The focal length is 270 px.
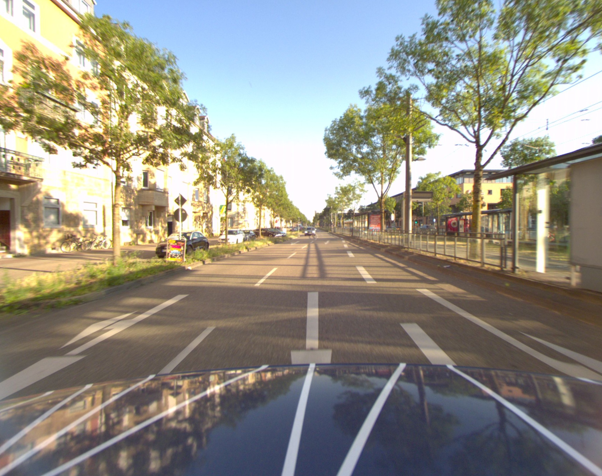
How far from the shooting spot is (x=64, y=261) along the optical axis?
13.8 meters

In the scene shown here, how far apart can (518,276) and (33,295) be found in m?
10.7

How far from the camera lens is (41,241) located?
15.7m

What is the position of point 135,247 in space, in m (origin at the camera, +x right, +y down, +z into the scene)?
(-13.23, 0.76, 22.05)

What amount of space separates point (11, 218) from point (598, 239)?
22.2 m

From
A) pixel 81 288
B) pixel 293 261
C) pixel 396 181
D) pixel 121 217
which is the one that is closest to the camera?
pixel 81 288

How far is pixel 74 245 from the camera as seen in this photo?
676 inches

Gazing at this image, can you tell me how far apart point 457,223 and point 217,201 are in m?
34.5

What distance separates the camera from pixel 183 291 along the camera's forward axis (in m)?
7.46

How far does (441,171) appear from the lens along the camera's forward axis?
33107 millimetres

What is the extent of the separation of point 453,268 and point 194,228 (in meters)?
32.7

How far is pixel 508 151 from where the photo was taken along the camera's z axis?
20348 mm

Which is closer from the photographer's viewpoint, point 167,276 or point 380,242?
point 167,276

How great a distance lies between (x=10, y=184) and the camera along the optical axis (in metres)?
14.0

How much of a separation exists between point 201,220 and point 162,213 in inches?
408

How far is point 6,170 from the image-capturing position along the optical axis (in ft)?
46.0

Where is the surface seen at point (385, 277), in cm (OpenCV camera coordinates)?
(268, 123, 832)

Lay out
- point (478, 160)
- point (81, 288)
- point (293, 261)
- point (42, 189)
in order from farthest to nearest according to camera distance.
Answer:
point (42, 189), point (293, 261), point (478, 160), point (81, 288)

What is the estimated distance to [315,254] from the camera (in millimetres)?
15427

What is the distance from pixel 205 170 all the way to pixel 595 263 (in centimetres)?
2101

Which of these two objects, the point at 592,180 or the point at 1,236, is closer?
the point at 592,180

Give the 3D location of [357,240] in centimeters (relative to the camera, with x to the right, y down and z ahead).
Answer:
(548, 20, 2535)

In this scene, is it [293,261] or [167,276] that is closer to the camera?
[167,276]
